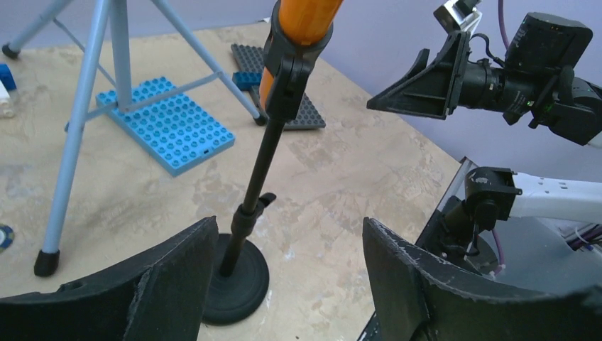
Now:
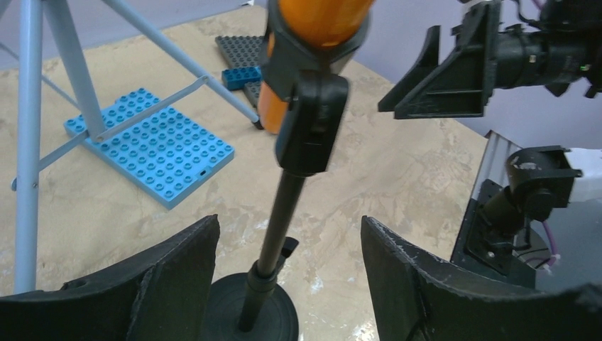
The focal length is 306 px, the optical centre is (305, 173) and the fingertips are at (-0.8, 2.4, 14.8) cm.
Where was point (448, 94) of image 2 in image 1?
[420, 97]
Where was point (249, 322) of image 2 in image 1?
[229, 265]
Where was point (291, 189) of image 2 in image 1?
[272, 135]
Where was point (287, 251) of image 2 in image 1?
[265, 200]
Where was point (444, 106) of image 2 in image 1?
[415, 106]
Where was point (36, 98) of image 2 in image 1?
[94, 68]
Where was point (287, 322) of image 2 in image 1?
[260, 278]
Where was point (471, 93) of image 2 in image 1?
[437, 99]
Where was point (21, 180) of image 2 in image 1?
[72, 127]
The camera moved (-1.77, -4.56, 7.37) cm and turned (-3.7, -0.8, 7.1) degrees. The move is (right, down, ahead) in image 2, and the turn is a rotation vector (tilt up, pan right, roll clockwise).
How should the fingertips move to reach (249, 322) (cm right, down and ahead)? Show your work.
In image 1: (229, 265)
Lens distortion: small
With the camera's turn undone = (229, 265) rotated by (3.7, 0.8, -7.1) degrees = (245, 252)
Disparity in y = 252 - 322 = -70 px
Pixels from centre = 252 - 173 = 79 px
Depth = (focal length · move down - pixels from centre · move ahead) / disparity = (306 · (-4.56) - 79 · 7.37) / (-70) = (-1395.36 - 582.23) / (-70) = -1977.59 / (-70) = 28.3 cm
Right of the camera = (x - centre x) · depth / focal length = (249 - 305) · 28.3 / 306 = -5.2 cm
Down from the camera = (y - centre y) · depth / focal length = (322 - 173) · 28.3 / 306 = 13.8 cm
From the fingertips = (right, down, depth) - fingertips = (-5.2, 13.8, 28.3) - (-0.8, 2.4, 14.8) = (-4.4, 11.4, 13.5) cm
Would closing now pinch that exact spot? no
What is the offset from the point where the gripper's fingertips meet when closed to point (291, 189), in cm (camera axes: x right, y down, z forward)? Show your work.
In image 1: (272, 135)
Lens distortion: small
With the camera's turn undone = (272, 135) rotated by (3.7, 0.8, -7.1) degrees = (270, 119)
Disparity in y = 119 - 189 = -70 px
Pixels from centre = 119 - 173 = -54 px
Depth = (focal length · move down - pixels from centre · move ahead) / disparity = (306 · (-4.56) - (-54) · 7.37) / (-70) = (-1395.36 - (-397.98)) / (-70) = -997.38 / (-70) = 14.2 cm
Right of the camera = (x - centre x) · depth / focal length = (291 - 305) · 14.2 / 306 = -0.6 cm
Down from the camera = (y - centre y) · depth / focal length = (189 - 173) · 14.2 / 306 = 0.7 cm
From the fingertips = (right, down, depth) - fingertips = (-0.6, 0.7, 14.2) - (-0.8, 2.4, 14.8) = (0.2, -1.7, -0.6) cm
Would closing now pinch that exact spot? maybe
